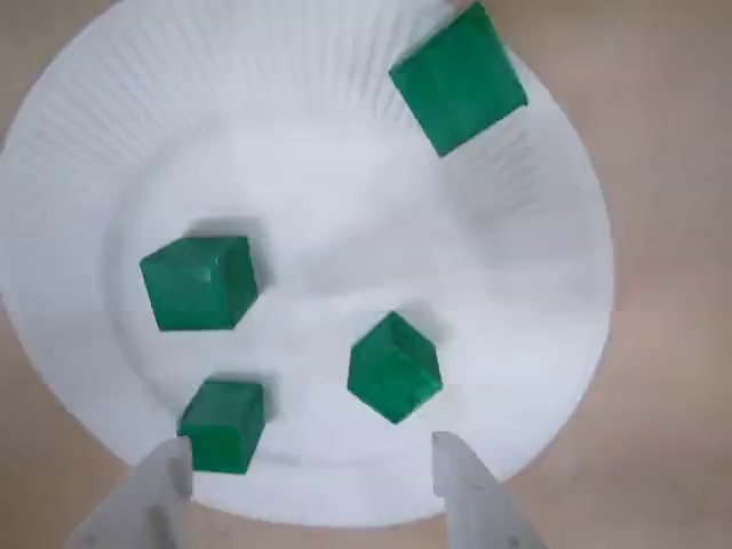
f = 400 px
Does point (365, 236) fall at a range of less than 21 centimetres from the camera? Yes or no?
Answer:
yes
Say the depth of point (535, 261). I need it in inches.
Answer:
4.8 inches
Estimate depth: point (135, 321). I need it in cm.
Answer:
15.2 centimetres
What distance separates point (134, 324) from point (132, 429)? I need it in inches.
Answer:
2.0 inches
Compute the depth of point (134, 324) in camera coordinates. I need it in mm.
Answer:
153 millimetres
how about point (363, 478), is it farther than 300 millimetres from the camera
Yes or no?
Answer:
no
